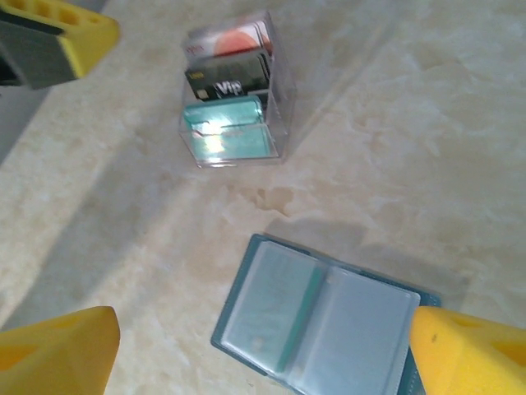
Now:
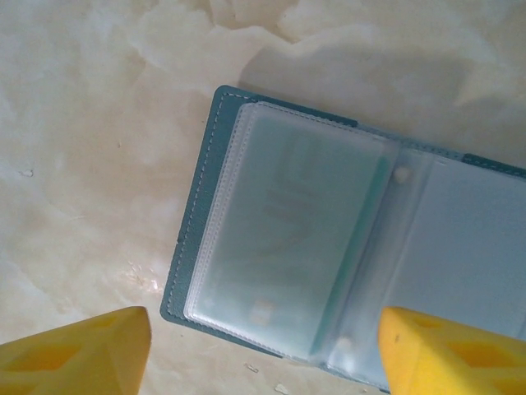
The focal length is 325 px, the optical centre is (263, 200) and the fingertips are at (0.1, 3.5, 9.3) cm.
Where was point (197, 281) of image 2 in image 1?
[229, 324]
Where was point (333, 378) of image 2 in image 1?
[290, 393]
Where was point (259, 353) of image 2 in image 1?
[254, 372]
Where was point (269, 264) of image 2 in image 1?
[263, 317]
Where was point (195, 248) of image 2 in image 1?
[231, 307]
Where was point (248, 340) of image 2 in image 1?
[248, 359]
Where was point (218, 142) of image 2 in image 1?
[249, 258]
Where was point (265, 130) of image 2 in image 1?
[268, 254]
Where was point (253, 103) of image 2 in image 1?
[265, 241]
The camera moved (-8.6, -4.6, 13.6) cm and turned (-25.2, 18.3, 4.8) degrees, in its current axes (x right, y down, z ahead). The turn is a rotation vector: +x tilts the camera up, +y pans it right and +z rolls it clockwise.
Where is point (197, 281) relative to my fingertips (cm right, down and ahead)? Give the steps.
Match in image 1: (229, 324)
Lens distortion: small
Without the rotation = (229, 324) rotated by (25.2, -18.3, -4.8) degrees = (126, 185)
Parallax in y = 185 − 281 = -96 px
Pixels from centre = 185 − 200 = -15 px
Depth = (focal length × move down − pixels from centre × move ahead) ÷ parallax = (325 × (-4.6) − (-15) × 13.6) ÷ (-96) = (-1495 − (-204)) ÷ (-96) = -1291 ÷ (-96) = 13.4 cm
Right of the camera = (x − centre x) × depth ÷ focal length = (197 − 263) × 13.4 ÷ 325 = -2.7 cm
Down from the camera = (y − centre y) × depth ÷ focal length = (281 − 200) × 13.4 ÷ 325 = 3.3 cm
From the fingertips = (right, down, depth) − fingertips = (-2.7, 3.3, 13.4) − (0.1, 3.5, 9.3) = (-2.8, -0.2, 4.1) cm
Between the fingers? no
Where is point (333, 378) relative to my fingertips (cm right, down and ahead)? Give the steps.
Match in image 1: (290, 393)
Lens distortion: small
Without the rotation = (290, 393) rotated by (25.2, -18.3, -4.8) degrees = (195, 234)
Parallax in y = 234 − 378 = -144 px
Pixels from centre = 234 − 200 = 34 px
Depth = (focal length × move down − pixels from centre × move ahead) ÷ parallax = (325 × (-4.6) − 34 × 13.6) ÷ (-144) = (-1495 − 462.4) ÷ (-144) = -1957.4 ÷ (-144) = 13.6 cm
Right of the camera = (x − centre x) × depth ÷ focal length = (333 − 263) × 13.6 ÷ 325 = 2.9 cm
Down from the camera = (y − centre y) × depth ÷ focal length = (378 − 200) × 13.6 ÷ 325 = 7.4 cm
From the fingertips = (right, down, depth) − fingertips = (2.9, 7.4, 13.6) − (0.1, 3.5, 9.3) = (2.8, 3.9, 4.3) cm
Between the fingers? no
